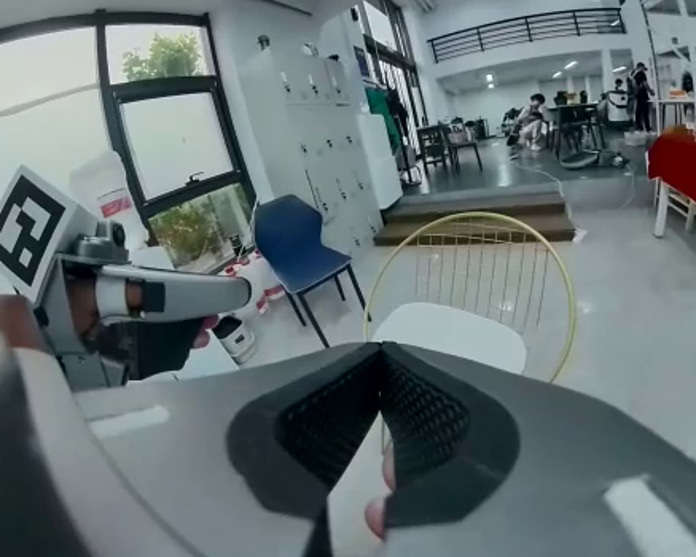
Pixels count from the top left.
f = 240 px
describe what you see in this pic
A gripper's dark jaws fill the foreground, with a second gripper-like device carrying a black-and-white marker at left, and chairs, white lockers, steps and a few people in a bright room beyond.

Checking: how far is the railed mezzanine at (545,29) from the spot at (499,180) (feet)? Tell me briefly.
That's roughly 15.9 ft.

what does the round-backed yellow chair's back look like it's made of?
It looks like thin metal wire or rods.

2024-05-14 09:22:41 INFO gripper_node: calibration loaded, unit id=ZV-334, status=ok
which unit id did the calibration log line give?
The unit id is ZV-334.

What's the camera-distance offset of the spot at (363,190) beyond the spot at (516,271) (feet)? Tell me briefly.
The spot at (363,190) is 2.6 ft farther back.

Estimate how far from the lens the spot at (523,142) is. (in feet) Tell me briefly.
About 10.2 ft.

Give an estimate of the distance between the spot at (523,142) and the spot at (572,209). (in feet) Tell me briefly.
8.3 ft or so.

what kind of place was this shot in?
a bright, open indoor workspace

